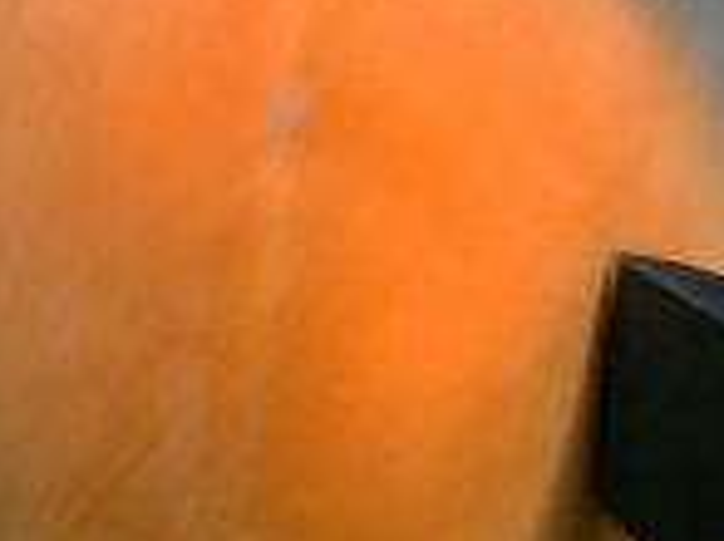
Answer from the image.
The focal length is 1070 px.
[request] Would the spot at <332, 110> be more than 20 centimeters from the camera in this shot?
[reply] no
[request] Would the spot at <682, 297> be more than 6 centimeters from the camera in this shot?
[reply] yes
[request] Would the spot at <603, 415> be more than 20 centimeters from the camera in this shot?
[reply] no
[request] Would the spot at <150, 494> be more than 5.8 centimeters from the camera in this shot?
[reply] yes
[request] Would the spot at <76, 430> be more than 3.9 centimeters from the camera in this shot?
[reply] yes
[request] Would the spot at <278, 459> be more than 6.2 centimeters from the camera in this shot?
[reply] yes
